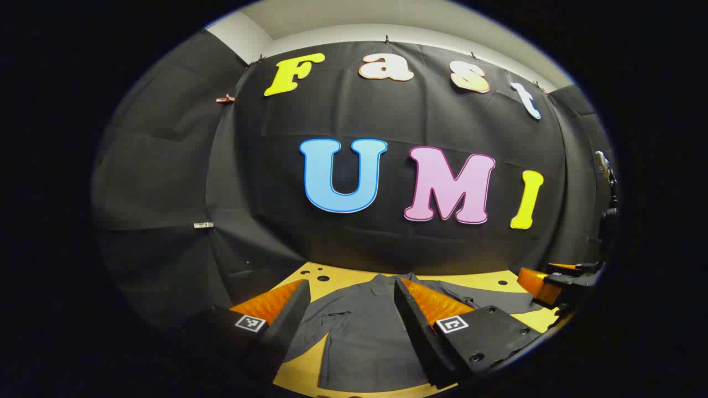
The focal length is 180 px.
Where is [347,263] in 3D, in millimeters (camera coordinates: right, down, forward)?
(-27, 313, 774)

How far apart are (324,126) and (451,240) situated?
0.72 metres

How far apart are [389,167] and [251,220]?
69.6 cm

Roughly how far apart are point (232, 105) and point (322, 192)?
2.577 ft

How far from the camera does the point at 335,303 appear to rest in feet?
1.67

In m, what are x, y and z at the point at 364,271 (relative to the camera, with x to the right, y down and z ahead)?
(0.053, 0.357, 0.769)

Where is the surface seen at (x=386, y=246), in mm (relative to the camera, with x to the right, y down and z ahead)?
(136, 196, 689)

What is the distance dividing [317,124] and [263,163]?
1.048ft

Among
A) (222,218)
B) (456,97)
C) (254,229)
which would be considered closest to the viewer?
(456,97)

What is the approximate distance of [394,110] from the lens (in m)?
0.56

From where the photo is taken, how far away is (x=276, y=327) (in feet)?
0.23

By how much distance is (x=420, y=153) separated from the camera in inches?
21.99

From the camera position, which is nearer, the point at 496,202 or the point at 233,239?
the point at 496,202

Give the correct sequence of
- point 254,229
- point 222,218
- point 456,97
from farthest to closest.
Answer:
point 254,229 → point 222,218 → point 456,97

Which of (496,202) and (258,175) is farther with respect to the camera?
(258,175)

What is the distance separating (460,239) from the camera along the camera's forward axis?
61.0 cm

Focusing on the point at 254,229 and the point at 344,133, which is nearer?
the point at 344,133

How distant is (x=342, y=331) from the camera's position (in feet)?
1.19

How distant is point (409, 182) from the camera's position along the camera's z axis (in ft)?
1.99

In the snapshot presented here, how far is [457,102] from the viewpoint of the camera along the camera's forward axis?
48.7 cm

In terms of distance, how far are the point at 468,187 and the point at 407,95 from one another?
1.492ft

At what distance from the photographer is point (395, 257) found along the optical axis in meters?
0.70

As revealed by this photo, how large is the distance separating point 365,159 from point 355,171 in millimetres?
65
